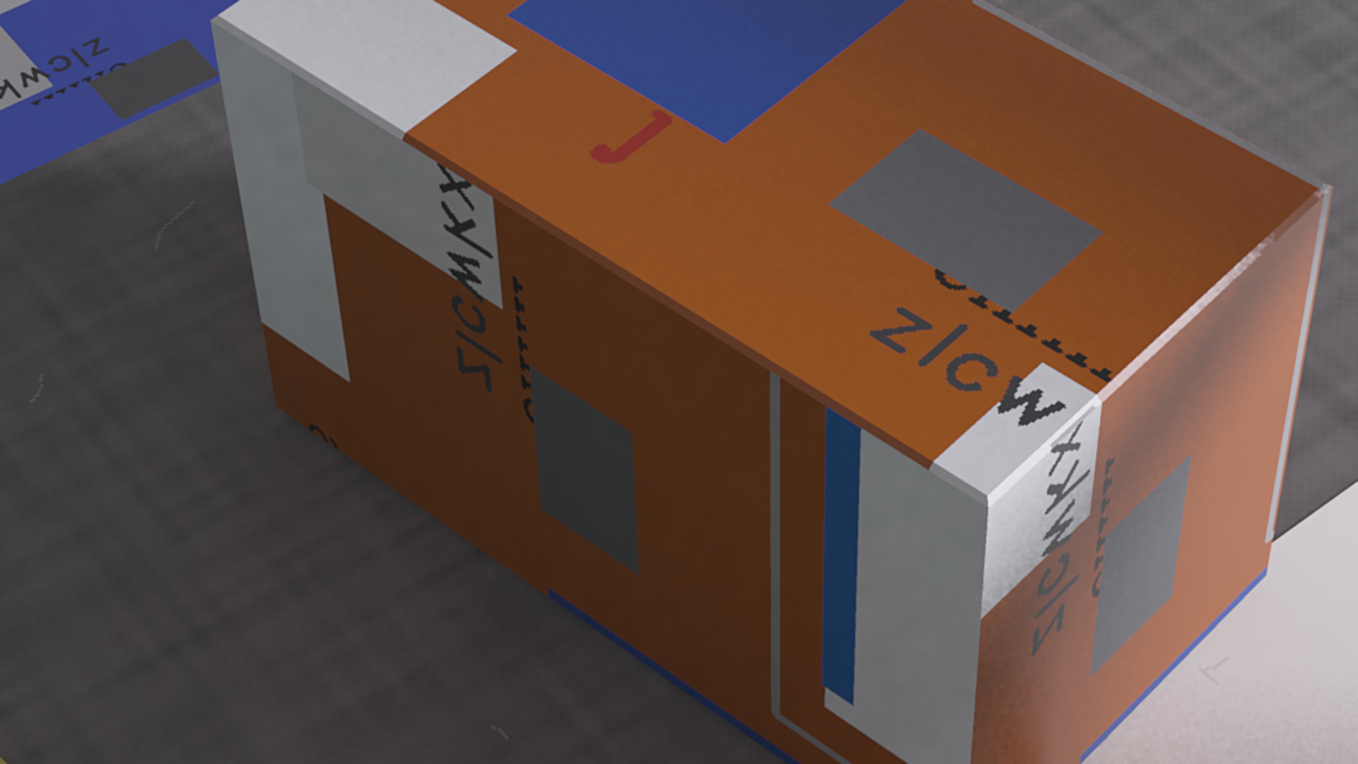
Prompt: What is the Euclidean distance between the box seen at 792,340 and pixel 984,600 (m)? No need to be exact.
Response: about 0.04 meters

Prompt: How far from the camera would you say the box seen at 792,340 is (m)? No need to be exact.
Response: about 0.38 meters

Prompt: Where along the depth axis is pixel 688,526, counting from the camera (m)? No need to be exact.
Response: about 0.41 meters

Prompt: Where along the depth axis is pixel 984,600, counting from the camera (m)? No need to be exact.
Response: about 0.38 meters

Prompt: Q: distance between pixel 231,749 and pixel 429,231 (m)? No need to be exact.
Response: about 0.08 meters

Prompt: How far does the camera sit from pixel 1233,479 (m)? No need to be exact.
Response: about 0.42 meters

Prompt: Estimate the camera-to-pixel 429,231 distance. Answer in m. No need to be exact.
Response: about 0.42 meters

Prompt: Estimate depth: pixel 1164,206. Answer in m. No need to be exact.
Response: about 0.40 meters

